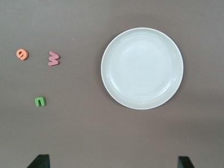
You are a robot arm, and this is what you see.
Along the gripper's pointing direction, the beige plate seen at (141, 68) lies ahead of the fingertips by 0.39 m.
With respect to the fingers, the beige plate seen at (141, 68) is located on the right.
